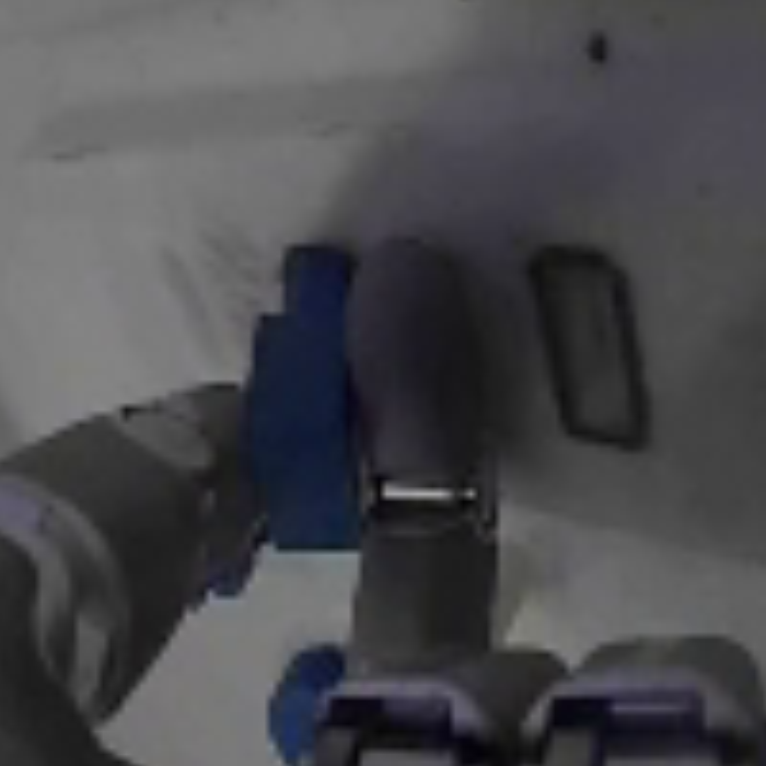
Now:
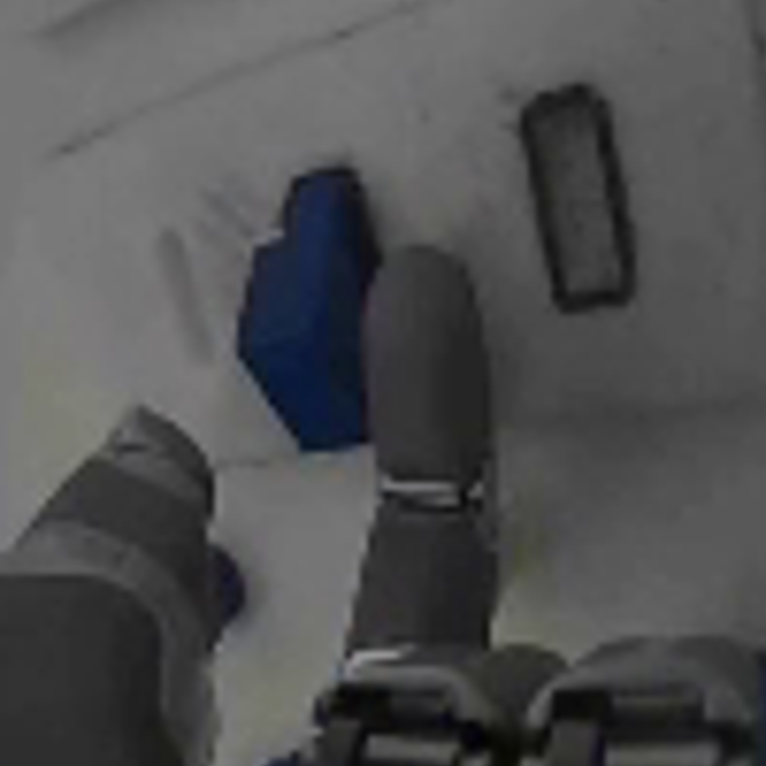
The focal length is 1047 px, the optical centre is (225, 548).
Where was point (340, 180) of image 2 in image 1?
[339, 258]
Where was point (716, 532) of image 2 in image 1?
[730, 618]
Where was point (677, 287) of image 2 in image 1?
[694, 457]
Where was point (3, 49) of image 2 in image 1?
out of view
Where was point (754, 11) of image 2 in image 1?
out of view
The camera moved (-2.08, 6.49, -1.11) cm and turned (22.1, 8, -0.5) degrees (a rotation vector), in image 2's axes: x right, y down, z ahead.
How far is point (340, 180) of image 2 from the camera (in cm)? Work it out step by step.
In image 1: (339, 258)
Lens distortion: too large to triangulate
Estimated depth ≈ 14.3 cm
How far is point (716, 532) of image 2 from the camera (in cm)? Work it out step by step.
In image 1: (730, 618)
Lens distortion: too large to triangulate
Estimated depth ≈ 14.7 cm
